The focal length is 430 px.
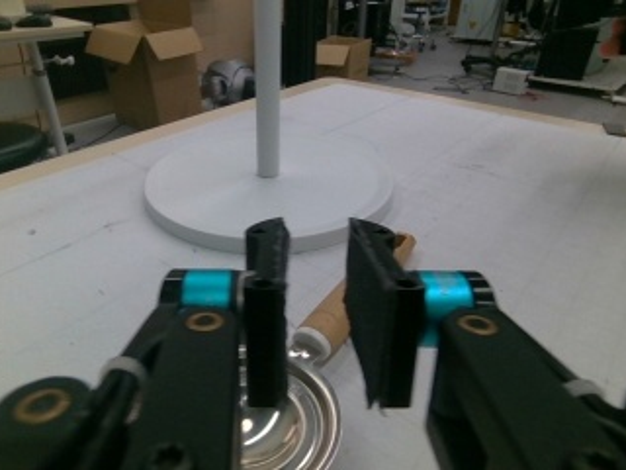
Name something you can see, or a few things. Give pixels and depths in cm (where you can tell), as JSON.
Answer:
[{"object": "handle", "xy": [339, 304]}, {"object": "bowl", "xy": [298, 431], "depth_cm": 17.4}]

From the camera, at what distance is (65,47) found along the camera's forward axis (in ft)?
7.08

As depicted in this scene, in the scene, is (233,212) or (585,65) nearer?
(233,212)

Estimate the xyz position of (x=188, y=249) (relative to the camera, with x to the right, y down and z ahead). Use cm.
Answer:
(-8.5, 1.0, 28.4)

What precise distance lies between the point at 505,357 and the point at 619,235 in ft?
1.05

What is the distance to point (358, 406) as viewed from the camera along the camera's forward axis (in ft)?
0.62

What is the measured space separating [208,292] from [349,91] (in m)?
0.61

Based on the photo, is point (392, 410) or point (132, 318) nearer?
point (392, 410)

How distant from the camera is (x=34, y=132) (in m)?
1.04

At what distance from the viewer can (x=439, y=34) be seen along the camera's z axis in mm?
5293

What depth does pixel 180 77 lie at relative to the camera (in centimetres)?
213.8

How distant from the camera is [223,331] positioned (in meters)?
0.07

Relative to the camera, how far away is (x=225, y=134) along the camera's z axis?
47.7cm

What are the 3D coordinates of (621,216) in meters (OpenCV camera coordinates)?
(0.235, -0.014, 0.345)

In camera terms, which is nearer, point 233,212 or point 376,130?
point 233,212

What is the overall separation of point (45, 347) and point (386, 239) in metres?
0.19

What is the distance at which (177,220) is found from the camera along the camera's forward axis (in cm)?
29.2

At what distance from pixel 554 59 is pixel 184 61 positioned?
8.826 ft
